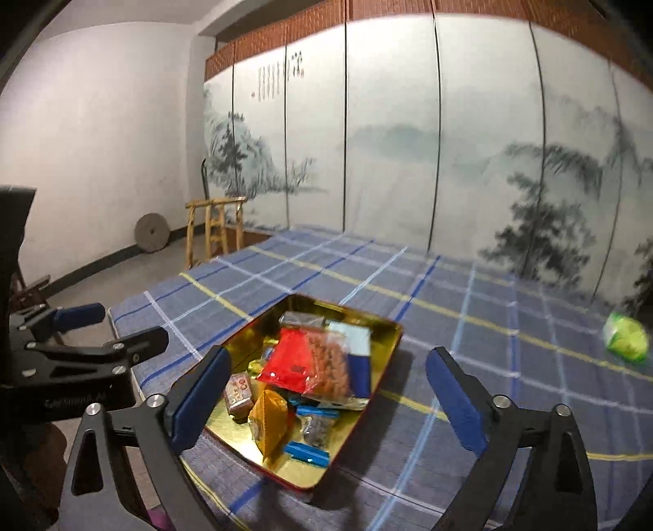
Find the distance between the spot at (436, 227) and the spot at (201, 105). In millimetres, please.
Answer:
About 3102 mm.
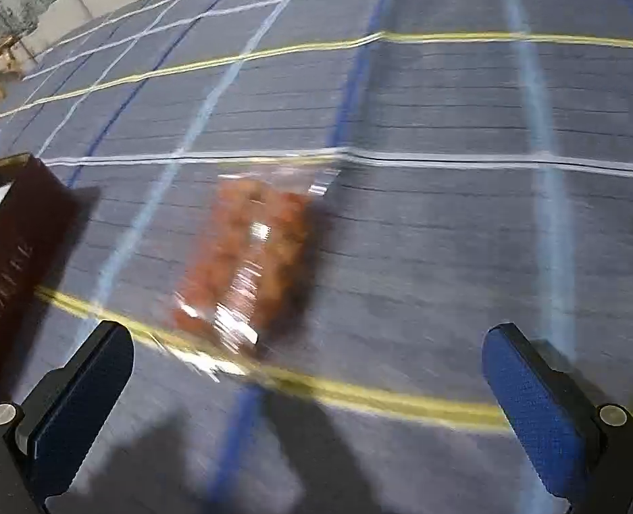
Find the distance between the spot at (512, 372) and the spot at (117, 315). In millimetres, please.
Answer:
About 173 mm.
